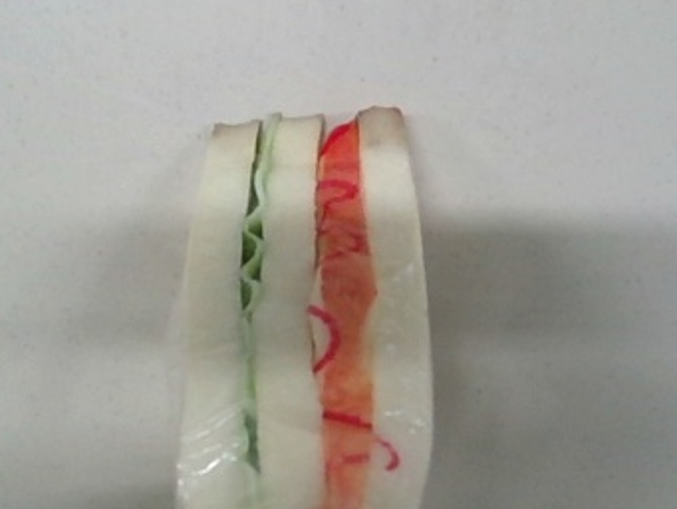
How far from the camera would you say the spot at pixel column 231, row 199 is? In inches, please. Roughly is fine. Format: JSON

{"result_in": 7}

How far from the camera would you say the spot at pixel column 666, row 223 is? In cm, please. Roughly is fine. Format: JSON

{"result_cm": 20}

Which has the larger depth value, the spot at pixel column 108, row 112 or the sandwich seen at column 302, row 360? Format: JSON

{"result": "spot at pixel column 108, row 112"}

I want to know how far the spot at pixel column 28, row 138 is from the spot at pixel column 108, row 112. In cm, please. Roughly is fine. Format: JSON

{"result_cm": 2}

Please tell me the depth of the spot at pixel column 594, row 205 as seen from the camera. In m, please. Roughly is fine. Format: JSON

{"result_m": 0.20}

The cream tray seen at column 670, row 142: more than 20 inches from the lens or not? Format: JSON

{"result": false}

